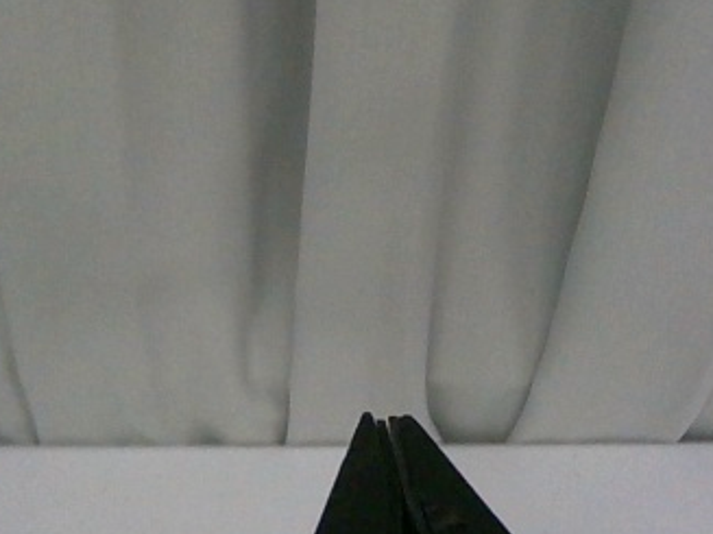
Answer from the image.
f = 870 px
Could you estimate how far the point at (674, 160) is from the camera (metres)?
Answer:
0.354 m
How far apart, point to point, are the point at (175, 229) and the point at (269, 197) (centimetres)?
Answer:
4.4 cm
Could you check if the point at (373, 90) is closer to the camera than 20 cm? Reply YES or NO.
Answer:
NO
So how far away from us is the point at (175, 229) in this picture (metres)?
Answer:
0.379 m
